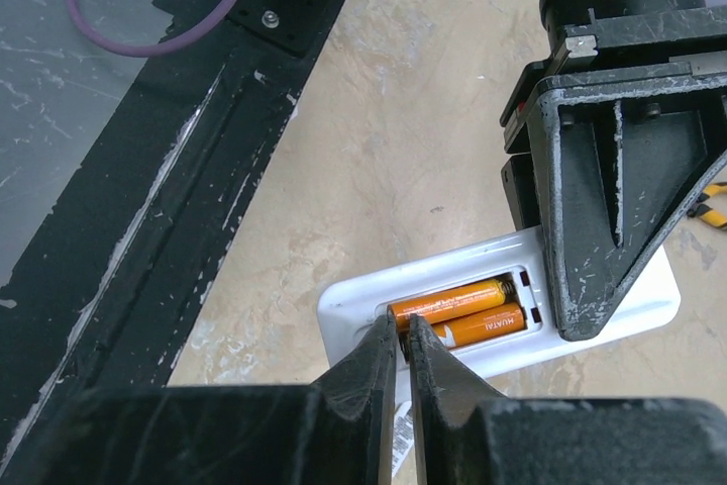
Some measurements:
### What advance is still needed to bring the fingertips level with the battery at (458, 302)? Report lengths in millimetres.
10 mm

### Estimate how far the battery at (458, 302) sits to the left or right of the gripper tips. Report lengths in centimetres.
right by 2.0 cm

